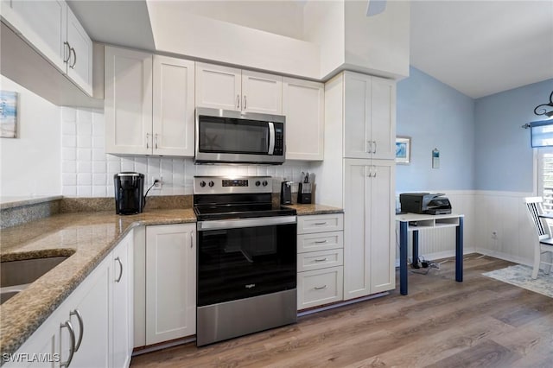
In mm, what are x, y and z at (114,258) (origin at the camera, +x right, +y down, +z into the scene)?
(-821, 379, 1269)

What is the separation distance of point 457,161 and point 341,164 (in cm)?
283

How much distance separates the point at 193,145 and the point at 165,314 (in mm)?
1304

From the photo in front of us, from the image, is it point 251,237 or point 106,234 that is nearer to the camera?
point 106,234

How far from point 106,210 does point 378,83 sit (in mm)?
2792

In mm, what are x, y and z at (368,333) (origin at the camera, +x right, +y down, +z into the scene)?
(737, 1200, 2004)

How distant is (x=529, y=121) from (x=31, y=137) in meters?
5.65

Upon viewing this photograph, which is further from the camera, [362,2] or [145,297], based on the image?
[362,2]

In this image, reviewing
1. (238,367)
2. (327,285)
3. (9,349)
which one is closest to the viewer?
(9,349)

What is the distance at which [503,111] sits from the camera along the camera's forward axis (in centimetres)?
384

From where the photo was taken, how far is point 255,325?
6.47 ft

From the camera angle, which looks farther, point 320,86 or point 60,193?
point 320,86

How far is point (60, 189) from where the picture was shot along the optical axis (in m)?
2.04

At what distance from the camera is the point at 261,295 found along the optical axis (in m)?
1.99

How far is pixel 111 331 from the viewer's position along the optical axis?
3.93ft

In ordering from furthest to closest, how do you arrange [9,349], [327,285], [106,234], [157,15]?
[327,285] → [157,15] → [106,234] → [9,349]

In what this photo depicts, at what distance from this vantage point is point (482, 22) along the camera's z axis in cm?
279

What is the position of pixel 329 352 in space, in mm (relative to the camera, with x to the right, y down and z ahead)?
(379, 1206, 1787)

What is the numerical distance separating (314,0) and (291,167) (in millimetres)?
1771

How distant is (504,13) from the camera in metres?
2.63

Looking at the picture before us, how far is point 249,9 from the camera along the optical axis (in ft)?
8.62

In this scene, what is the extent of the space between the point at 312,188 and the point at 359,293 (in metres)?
1.15

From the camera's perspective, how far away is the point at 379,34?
7.77ft
